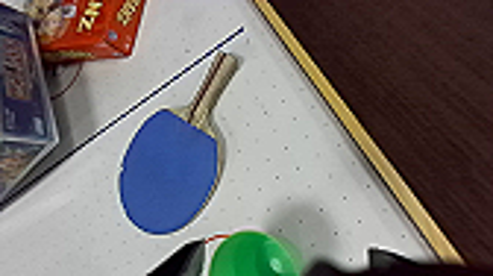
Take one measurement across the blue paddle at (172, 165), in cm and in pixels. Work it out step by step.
True size ~ 22.1 cm
Edges: (141, 228), (227, 55)
Size in pixels = sqrt((227 - 141)**2 + (228 - 55)**2) = 193 px
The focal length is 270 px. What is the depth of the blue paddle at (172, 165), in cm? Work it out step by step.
Distance = focal length * true size / size in pixels = 270 * 22.1 / 193 = 30.9 cm
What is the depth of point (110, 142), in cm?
36.3
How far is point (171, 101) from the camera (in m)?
0.335
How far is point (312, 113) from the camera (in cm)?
25.7
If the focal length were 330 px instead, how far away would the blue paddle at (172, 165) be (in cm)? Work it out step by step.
Distance = focal length * true size / size in pixels = 330 * 22.1 / 193 = 37.8 cm
